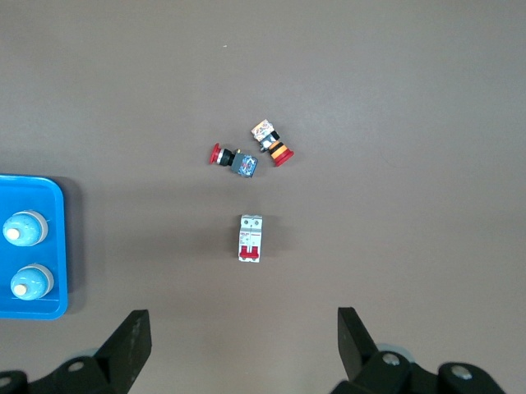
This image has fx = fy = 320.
(1) In gripper-forward terms, how far away is the white breaker from the tips in inches? Reply in plain English.
Solution: The white breaker: 13.8 inches.
